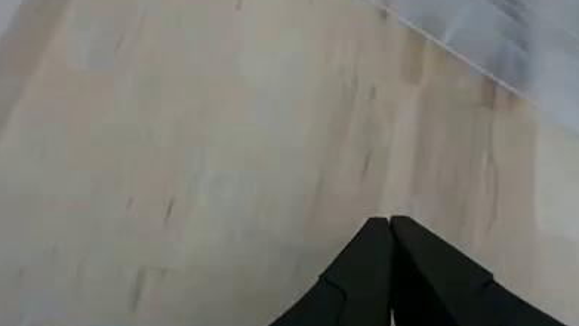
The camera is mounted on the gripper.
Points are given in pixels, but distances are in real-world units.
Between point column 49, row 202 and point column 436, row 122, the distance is 9.7 cm.
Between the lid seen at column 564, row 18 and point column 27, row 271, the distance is 16.6 cm.
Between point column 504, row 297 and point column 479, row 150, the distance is 7.3 cm.
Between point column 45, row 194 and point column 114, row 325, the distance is 3.2 cm.
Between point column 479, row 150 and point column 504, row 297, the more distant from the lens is point column 479, row 150.
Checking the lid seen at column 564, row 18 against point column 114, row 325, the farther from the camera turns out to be the lid seen at column 564, row 18.
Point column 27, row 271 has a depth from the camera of 10.4 cm.
